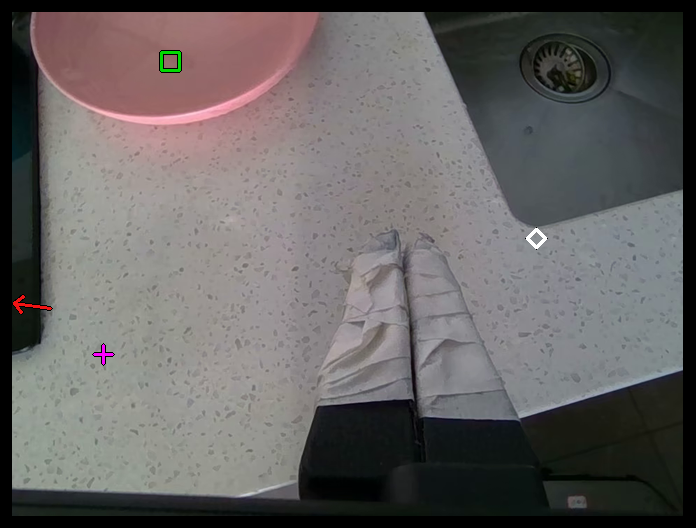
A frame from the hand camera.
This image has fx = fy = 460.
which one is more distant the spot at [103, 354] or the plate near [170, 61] I think the plate near [170, 61].
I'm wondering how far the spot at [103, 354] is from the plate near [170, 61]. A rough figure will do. I get 23 centimetres.
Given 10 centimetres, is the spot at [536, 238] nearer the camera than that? No.
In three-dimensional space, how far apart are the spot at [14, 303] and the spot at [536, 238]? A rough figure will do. Looks like 30 centimetres.
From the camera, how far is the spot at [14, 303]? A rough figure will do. Maybe 26 centimetres.
